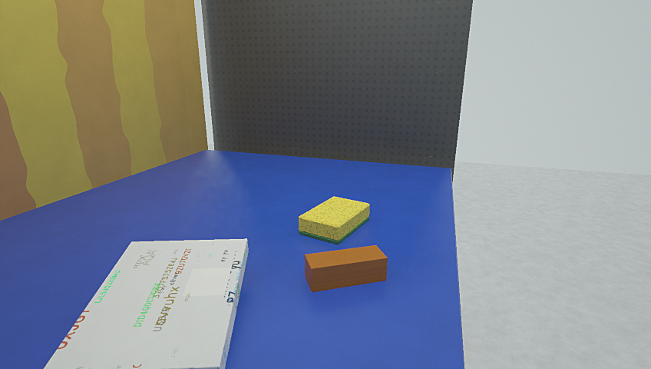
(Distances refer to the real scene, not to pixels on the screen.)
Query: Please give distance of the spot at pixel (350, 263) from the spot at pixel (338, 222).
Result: 118 millimeters.
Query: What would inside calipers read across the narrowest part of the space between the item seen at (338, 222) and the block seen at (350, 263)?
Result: 70 millimeters.
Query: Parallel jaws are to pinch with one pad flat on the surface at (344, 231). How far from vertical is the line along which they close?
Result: 89 degrees.
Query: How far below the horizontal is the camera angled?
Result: 18 degrees.
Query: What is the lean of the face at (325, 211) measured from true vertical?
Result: 90 degrees.
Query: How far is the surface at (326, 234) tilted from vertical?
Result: 2 degrees.
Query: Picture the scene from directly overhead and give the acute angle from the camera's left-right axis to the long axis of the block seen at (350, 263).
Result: 16 degrees.
